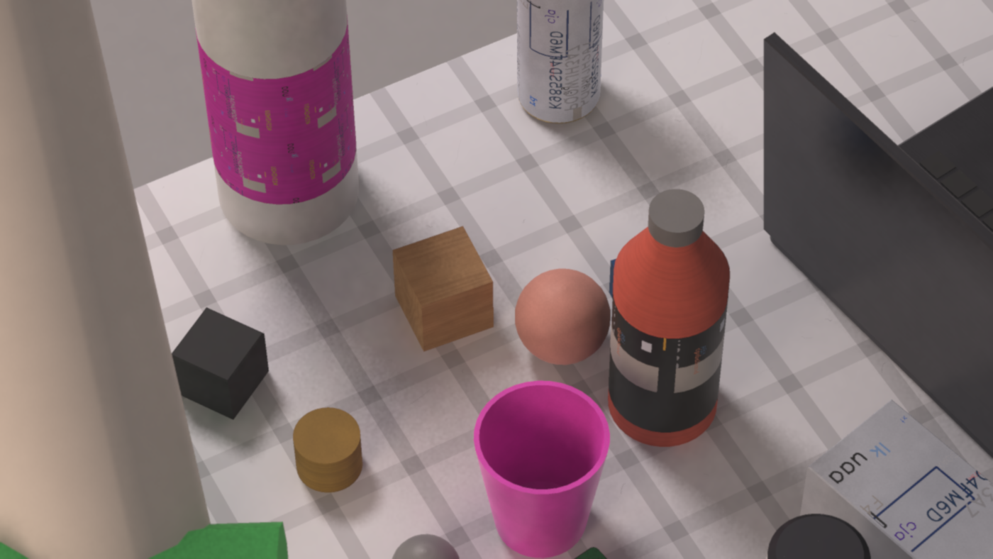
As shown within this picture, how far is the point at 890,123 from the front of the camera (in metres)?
1.78

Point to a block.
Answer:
(220, 362)

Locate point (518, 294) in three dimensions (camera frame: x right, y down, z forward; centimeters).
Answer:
(1.4, 0.9, 170.2)

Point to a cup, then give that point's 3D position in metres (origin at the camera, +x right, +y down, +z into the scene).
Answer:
(541, 456), at (0.026, 0.101, 1.601)

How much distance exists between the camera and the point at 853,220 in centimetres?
160.1

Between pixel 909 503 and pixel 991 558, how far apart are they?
0.177 feet

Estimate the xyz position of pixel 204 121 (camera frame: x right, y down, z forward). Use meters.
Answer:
(-0.310, -0.168, 2.981)

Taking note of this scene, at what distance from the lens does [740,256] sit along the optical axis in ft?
5.64

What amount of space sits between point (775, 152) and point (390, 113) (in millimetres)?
276

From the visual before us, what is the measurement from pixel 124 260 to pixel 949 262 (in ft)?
2.16

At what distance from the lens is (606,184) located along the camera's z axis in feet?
5.75

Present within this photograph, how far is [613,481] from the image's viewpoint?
63.80 inches

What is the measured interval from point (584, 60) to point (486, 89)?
89 mm

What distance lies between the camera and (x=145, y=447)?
96.8 cm

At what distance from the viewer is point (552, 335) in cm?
163.1

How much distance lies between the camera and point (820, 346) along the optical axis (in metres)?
1.68

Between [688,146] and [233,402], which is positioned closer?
[233,402]

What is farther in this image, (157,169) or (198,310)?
(157,169)

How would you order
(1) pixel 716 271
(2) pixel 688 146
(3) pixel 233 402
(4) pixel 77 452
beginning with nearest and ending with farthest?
(4) pixel 77 452 → (1) pixel 716 271 → (3) pixel 233 402 → (2) pixel 688 146
